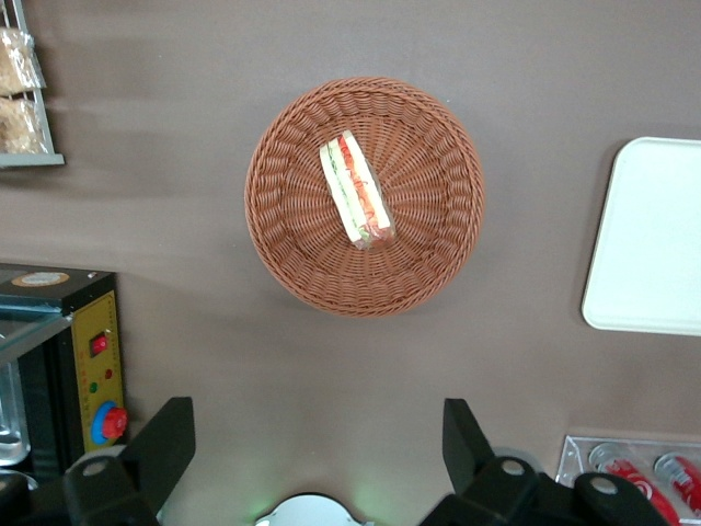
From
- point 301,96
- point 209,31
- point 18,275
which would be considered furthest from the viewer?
point 18,275

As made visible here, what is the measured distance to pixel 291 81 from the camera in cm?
53.6

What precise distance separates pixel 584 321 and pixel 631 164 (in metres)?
0.225

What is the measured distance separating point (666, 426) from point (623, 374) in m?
0.123

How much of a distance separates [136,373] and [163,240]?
220 mm

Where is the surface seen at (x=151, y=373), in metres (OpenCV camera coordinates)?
(-0.311, 0.161, 0.651)

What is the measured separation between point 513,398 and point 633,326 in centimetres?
20.3

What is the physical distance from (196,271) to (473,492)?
1.876 feet

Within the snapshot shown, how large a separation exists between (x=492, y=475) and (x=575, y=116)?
22.18 inches

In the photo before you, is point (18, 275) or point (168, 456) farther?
point (18, 275)

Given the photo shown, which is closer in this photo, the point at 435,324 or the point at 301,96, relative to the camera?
the point at 301,96

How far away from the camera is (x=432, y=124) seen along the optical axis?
0.507m

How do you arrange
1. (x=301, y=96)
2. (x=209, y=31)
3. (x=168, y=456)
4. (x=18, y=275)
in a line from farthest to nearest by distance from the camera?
1. (x=18, y=275)
2. (x=209, y=31)
3. (x=301, y=96)
4. (x=168, y=456)

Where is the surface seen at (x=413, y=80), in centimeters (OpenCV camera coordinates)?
(7.6, -23.7, 53.3)

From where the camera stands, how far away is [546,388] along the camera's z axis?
64.9 centimetres

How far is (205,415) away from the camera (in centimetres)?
67.1

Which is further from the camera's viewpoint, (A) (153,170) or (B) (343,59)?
(A) (153,170)

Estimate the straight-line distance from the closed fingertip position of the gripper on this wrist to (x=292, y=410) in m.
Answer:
0.536

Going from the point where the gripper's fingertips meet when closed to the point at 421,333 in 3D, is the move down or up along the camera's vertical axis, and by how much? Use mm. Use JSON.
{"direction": "down", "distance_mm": 43}

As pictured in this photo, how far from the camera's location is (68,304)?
0.504 meters

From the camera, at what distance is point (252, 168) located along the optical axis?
0.514m

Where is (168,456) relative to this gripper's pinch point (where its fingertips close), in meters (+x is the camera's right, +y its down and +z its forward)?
(-0.043, 0.004, -0.037)

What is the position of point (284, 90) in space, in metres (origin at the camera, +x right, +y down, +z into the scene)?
(-0.088, -0.227, 0.539)

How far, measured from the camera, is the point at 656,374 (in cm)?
64.0

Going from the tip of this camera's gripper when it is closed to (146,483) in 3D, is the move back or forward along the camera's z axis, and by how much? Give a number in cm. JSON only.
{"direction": "back", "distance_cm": 4.9}

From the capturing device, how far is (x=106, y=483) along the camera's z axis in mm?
99

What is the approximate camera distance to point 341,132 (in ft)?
1.772
